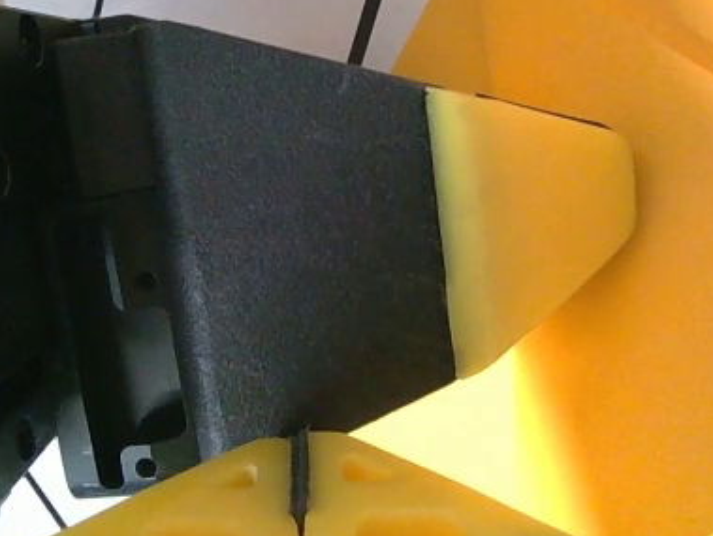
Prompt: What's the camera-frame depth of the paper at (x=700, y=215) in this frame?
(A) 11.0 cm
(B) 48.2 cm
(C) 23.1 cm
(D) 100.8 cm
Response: (A)

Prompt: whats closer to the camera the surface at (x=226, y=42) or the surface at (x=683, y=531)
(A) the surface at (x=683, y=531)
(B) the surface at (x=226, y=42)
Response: (B)

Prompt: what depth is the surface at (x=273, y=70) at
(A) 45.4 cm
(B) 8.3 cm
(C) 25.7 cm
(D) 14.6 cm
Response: (B)

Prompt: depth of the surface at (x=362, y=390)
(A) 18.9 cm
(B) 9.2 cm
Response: (B)

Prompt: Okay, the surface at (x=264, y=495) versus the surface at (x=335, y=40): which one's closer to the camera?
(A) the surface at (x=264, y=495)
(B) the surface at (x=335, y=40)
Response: (A)

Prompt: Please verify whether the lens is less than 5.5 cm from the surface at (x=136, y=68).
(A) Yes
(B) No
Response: (B)

